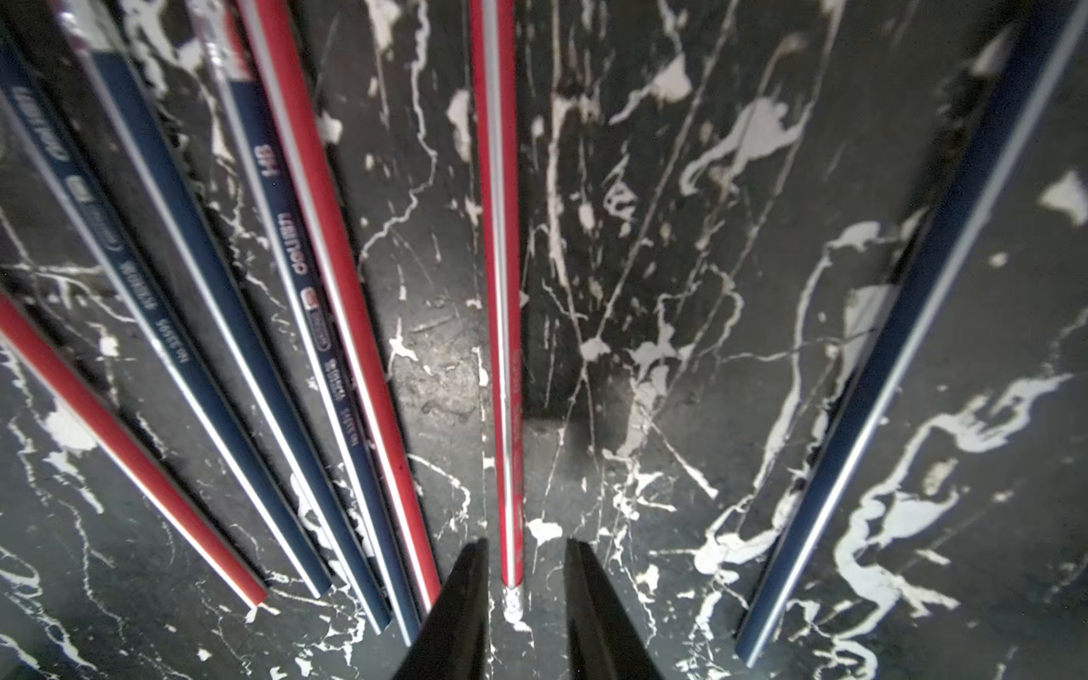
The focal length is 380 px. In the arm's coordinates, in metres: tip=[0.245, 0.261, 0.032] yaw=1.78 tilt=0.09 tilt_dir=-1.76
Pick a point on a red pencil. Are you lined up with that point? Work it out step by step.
Red pencil: at (236, 572)
Going straight down, the gripper lands at: (536, 494)
Error right in the image: about -0.107 m
Error up in the image: about -0.042 m
Image right, in the arm's axes = (cos(yaw), sin(yaw)) = (cos(1.78), sin(1.78)) = (-0.208, 0.978)
Image up, in the arm's axes = (-sin(yaw), cos(yaw)) = (-0.978, -0.208)
Move = error right * image right + error up * image up = -0.107 * (-0.208, 0.978) + (-0.042) * (-0.978, -0.208) = (0.063, -0.096) m
Target = tip + move = (0.245, 0.261) + (0.063, -0.096) = (0.308, 0.165) m
Distance to move = sqrt(0.063^2 + (-0.096)^2) = 0.115 m
Lined up (within 0.02 m)? 0.115 >= 0.02, so no
